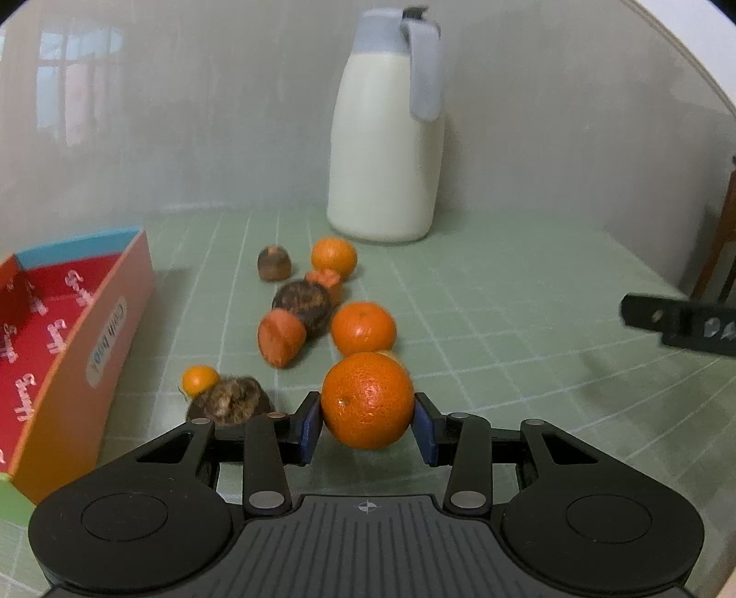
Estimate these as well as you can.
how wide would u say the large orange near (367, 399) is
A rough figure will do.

4 cm

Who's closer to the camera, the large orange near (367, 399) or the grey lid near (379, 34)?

the large orange

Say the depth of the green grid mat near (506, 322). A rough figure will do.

27 cm

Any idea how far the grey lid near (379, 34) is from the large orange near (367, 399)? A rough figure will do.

34 cm

